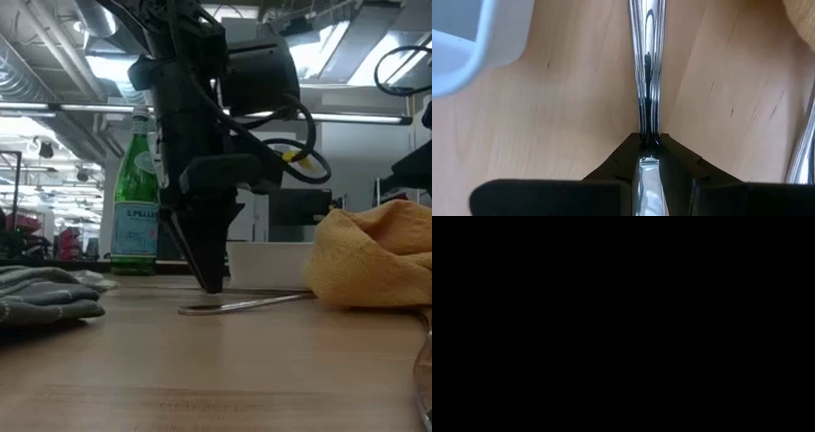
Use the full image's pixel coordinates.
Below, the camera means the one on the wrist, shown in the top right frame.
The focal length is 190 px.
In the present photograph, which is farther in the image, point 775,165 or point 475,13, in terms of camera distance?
point 775,165

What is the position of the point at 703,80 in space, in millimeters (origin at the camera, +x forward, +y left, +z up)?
(107, -43, 16)

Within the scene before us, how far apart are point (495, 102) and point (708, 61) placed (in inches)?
4.64

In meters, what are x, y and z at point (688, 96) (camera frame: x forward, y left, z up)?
(0.108, -0.036, 0.008)

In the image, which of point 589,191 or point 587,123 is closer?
point 589,191

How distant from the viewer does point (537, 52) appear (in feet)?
0.330

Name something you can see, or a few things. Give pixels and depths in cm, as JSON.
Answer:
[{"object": "slim shiny metal utensil", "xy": [648, 72], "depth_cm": 10.2}]

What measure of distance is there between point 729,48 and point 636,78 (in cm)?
5.3

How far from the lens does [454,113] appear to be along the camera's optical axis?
0.341ft

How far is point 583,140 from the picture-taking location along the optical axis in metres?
0.110

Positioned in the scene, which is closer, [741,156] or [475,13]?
[475,13]

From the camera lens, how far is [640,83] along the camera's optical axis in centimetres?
10.4

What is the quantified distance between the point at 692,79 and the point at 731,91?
0.024 m

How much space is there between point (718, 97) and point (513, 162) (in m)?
0.122

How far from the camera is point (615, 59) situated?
4.06 inches

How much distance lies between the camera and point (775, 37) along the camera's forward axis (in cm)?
10.5

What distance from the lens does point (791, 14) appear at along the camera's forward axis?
7.6 centimetres

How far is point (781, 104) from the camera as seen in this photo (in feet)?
0.365
